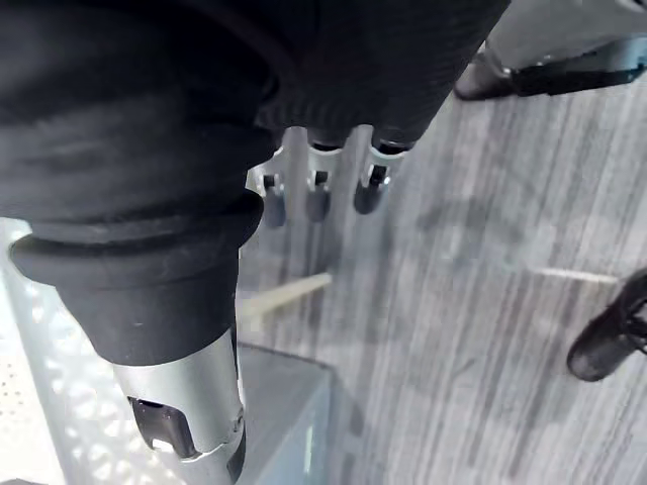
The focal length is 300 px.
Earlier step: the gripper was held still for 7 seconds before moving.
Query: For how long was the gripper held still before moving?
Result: It was held still for 7 seconds.
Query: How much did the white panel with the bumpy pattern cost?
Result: I can't tell its price from the photo.
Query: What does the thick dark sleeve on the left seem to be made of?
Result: Black rubber or fabric
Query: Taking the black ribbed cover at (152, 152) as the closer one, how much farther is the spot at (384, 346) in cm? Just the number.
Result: 59
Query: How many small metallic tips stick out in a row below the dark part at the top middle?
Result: There are three small metallic tips in the row.
